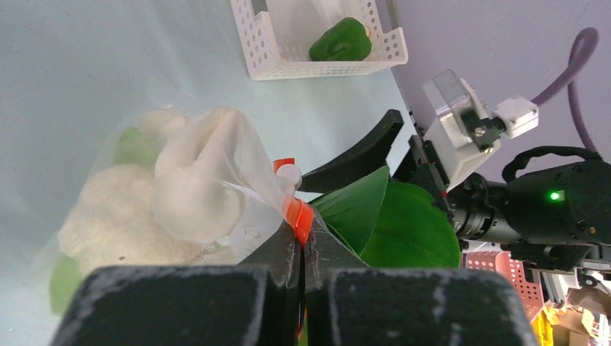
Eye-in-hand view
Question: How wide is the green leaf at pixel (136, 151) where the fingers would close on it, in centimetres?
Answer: roughly 3.8cm

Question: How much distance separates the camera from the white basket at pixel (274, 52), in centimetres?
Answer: 36.2cm, roughly.

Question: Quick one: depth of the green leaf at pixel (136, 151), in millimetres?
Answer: Around 320mm.

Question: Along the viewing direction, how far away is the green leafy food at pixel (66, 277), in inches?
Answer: Depth: 11.0in.

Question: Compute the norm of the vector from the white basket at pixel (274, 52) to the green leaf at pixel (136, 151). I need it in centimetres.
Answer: Looks like 18.8cm.

